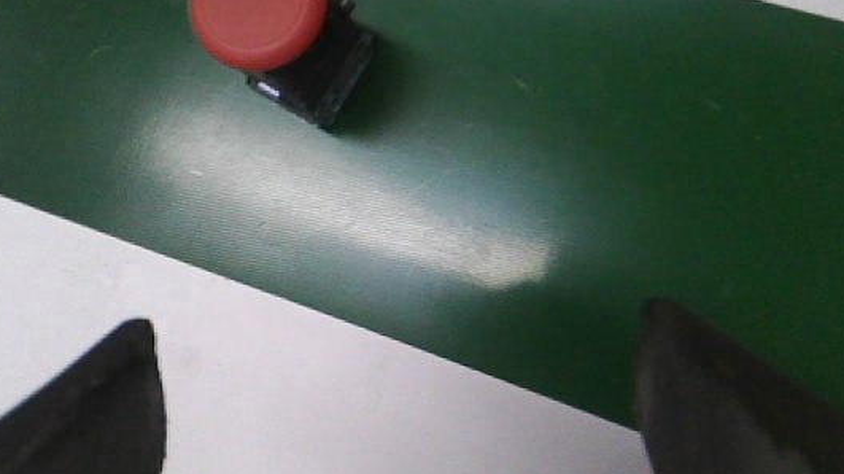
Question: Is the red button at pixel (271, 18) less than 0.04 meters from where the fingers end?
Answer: No.

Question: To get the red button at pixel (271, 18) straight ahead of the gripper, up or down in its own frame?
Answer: Up.

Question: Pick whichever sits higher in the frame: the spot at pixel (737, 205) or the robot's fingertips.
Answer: The spot at pixel (737, 205).

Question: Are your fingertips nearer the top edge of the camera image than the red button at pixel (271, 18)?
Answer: No.

